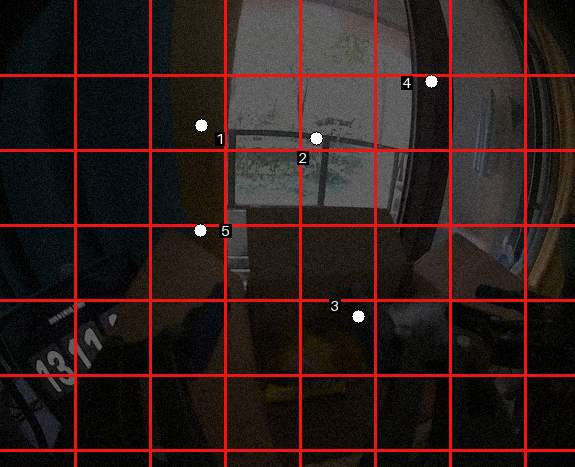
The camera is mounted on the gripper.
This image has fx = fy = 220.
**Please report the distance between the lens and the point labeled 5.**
The z-distance from the camera to the point labeled 5 is 10.2 inches.

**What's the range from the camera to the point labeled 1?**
From where the picture was taken, the point labeled 1 is about 7.5 inches away.

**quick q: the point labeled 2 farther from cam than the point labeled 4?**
yes

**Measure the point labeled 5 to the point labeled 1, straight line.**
The real-world distance between the point labeled 5 and the point labeled 1 is approximately 5.0 inches.

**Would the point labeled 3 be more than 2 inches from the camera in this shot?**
yes

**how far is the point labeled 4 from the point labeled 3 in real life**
The point labeled 4 lies at a distance from the point labeled 3 of about 17.1 inches.

